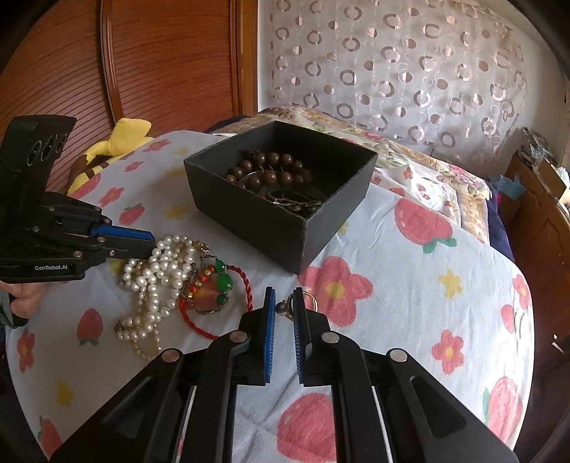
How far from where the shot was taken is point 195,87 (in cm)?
80.2

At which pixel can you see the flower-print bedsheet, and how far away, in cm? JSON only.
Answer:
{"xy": [410, 285], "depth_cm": 15.6}

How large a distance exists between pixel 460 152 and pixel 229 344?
2.09 meters

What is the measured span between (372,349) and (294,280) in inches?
2.97

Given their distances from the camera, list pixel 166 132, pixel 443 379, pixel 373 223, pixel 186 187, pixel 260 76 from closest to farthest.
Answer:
pixel 443 379, pixel 373 223, pixel 186 187, pixel 166 132, pixel 260 76

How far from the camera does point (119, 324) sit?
0.403ft

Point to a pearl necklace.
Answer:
(156,271)

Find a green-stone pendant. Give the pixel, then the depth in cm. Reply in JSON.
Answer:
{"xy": [220, 285], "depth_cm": 15.2}

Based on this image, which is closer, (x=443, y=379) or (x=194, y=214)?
(x=443, y=379)

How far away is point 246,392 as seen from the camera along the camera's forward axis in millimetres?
106

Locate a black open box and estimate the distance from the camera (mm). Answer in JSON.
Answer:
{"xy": [285, 220], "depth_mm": 128}

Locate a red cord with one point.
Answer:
[191, 320]

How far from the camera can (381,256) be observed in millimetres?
175

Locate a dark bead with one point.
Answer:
[285,308]

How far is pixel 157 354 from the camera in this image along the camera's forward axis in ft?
0.38

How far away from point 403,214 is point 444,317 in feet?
0.39

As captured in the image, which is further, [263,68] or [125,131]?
[263,68]

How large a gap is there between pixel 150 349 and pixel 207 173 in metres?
0.14

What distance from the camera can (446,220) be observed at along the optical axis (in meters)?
0.21

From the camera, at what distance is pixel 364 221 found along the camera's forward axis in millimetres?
203

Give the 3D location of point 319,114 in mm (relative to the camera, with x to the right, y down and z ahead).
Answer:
(211, -758, 1155)

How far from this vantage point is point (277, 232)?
141 mm

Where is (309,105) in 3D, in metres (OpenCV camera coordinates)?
(0.237, -1.263, 1.782)
